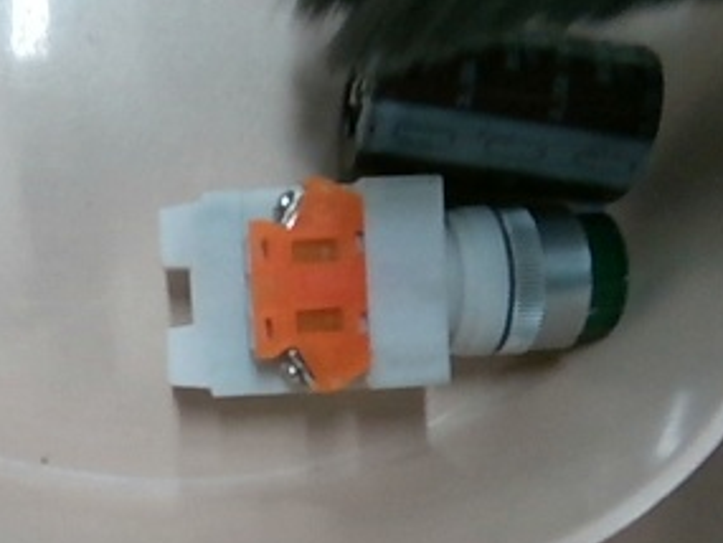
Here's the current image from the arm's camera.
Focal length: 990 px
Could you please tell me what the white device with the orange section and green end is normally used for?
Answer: Switching an electrical circuit
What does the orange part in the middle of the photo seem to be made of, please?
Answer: It seems to be made of plastic.
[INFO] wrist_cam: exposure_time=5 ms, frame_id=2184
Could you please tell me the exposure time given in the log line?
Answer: The exposure time is 5 ms.
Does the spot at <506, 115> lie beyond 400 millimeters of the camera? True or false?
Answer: false
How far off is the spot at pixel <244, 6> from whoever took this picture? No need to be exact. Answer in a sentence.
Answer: The spot at pixel <244, 6> lies at roughly 207 millimeters from the camera.
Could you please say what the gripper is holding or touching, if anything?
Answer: No gripper is clearly visible, so I can't see it holding or touching anything.
